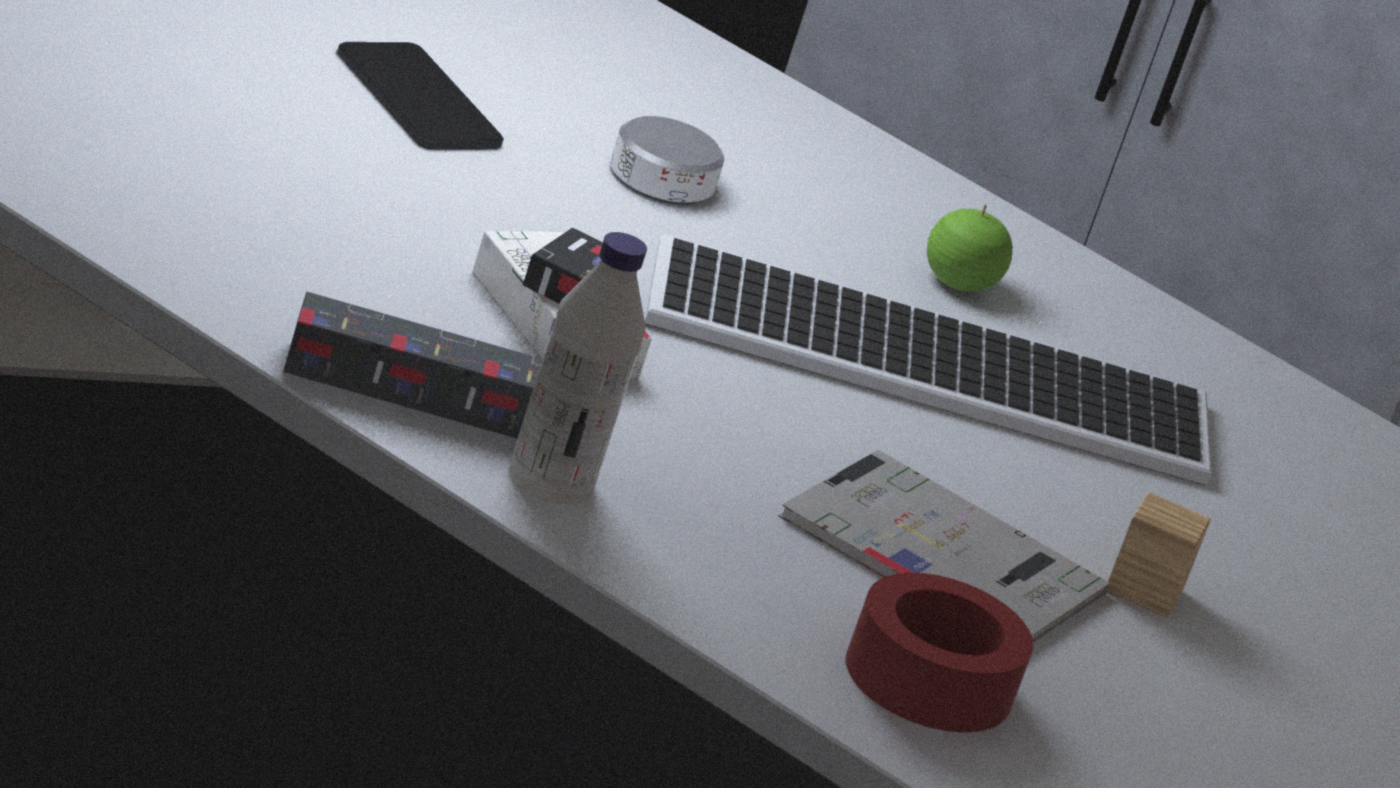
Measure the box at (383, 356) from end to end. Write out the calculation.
Real size ≈ 16.8 cm
Opposite edges: (294, 331), (529, 398)
Apparent size = √((529 - 294)² + (398 - 331)²) = 244 px
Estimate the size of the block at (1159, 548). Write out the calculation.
Real size ≈ 7.6 cm
Opposite edges: (1137, 604), (1177, 504)
Apparent size = √((1177 - 1137)² + (604 - 504)²) = 108 px
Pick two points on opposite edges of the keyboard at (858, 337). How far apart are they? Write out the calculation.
Real size ≈ 43.4 cm
Opposite edges: (652, 278), (1208, 439)
Apparent size = √((1208 - 652)² + (439 - 278)²) = 579 px
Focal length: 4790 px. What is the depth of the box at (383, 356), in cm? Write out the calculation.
Depth = focal length × real size / apparent size = 4790 × 16.8 / 244 = 329.8 cm
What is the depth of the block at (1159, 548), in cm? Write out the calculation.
Depth = focal length × real size / apparent size = 4790 × 7.6 / 108 = 337.1 cm
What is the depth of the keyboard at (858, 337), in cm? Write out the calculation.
Depth = focal length × real size / apparent size = 4790 × 43.4 / 579 = 359.0 cm
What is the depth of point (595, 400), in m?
3.218
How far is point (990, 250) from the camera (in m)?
3.679
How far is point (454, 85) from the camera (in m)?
3.754
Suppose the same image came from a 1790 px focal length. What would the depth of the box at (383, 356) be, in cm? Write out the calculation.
Depth = focal length × real size / apparent size = 1790 × 16.8 / 244 = 123.2 cm
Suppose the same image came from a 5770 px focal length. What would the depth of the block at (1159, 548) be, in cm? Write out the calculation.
Depth = focal length × real size / apparent size = 5770 × 7.6 / 108 = 406.0 cm
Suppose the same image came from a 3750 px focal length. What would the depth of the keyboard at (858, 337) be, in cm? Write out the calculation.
Depth = focal length × real size / apparent size = 3750 × 43.4 / 579 = 281.1 cm
